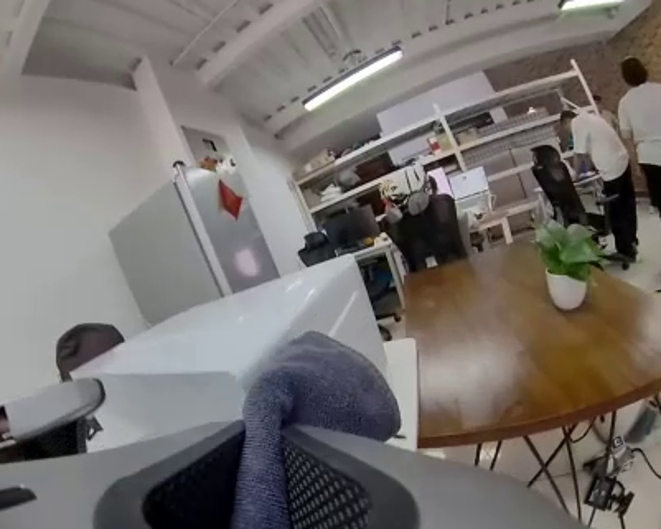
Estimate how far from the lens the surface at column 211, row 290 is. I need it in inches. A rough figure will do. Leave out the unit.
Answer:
34
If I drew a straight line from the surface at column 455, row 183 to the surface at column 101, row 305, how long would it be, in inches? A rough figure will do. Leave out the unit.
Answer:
116
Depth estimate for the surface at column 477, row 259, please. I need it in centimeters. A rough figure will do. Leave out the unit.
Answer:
111
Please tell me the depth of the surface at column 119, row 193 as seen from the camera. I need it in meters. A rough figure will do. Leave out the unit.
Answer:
1.07
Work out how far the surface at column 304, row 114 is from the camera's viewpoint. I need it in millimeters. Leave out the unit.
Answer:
3500
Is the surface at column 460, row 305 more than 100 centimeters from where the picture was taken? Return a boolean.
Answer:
False
